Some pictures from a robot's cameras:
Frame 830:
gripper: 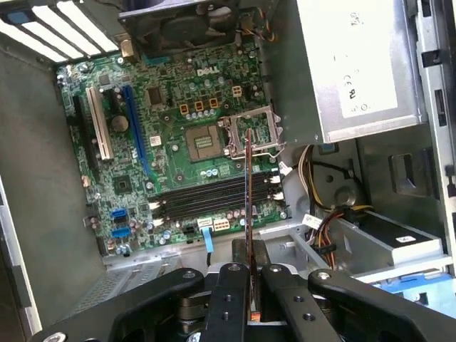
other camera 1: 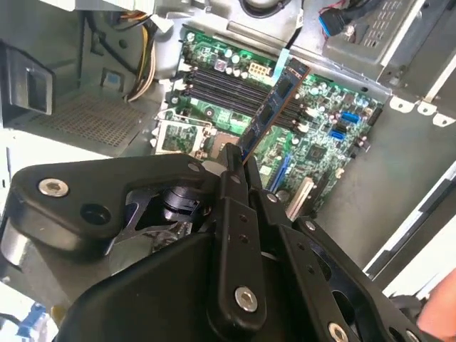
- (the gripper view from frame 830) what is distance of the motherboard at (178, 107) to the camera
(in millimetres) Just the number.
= 348
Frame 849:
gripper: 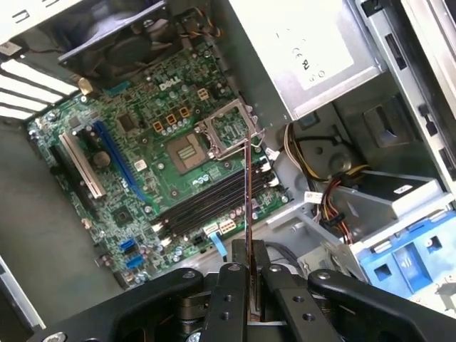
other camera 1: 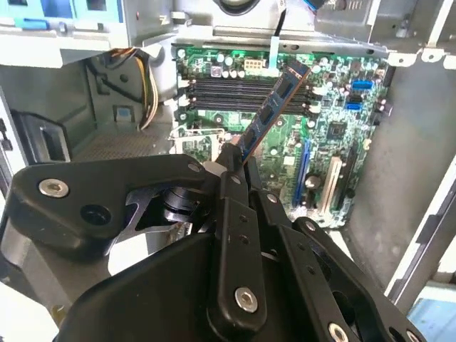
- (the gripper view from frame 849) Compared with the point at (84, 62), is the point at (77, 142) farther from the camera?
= Yes
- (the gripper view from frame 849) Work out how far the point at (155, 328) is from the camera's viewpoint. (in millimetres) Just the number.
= 98
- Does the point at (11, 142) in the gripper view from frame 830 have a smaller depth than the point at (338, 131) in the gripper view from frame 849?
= Yes
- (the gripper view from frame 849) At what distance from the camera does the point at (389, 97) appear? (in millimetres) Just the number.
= 217
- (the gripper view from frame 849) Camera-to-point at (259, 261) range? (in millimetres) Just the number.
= 136
